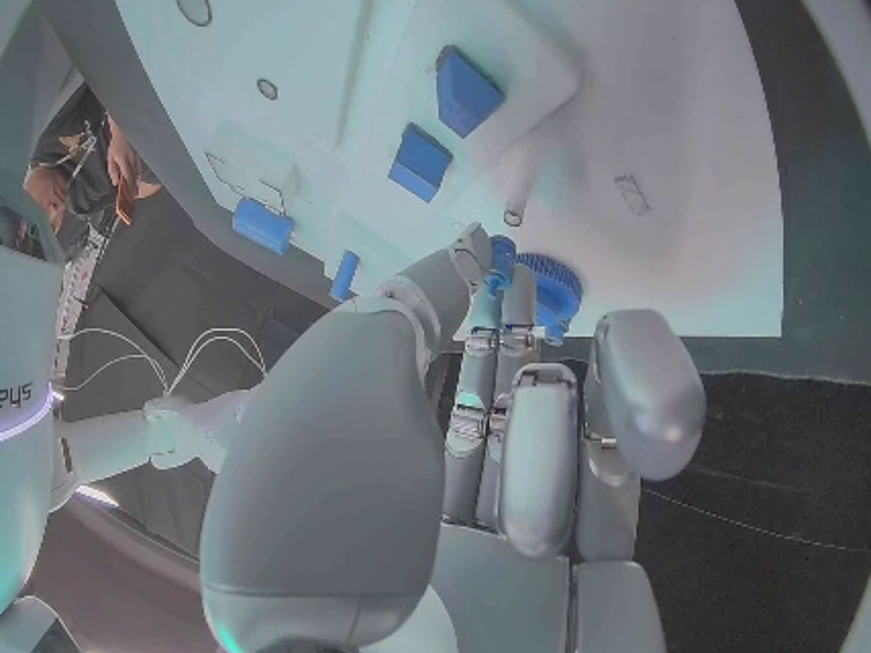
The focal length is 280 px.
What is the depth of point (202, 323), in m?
1.158
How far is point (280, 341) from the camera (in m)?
1.258
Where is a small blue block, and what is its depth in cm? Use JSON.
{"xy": [419, 166], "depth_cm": 10.4}
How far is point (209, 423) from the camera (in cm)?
33.6
